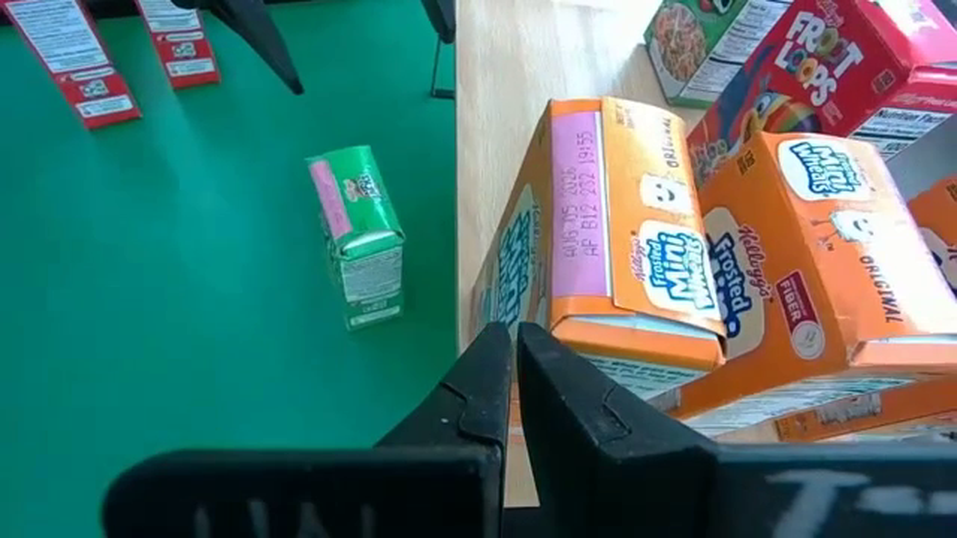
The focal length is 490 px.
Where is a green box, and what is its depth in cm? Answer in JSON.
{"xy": [361, 221], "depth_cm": 26.9}
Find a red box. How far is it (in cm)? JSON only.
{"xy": [97, 106], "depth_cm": 39.3}
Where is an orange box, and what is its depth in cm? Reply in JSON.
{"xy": [839, 305], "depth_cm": 11.5}
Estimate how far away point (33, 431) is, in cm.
30.0
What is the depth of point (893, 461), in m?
0.034
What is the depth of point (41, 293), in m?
0.339
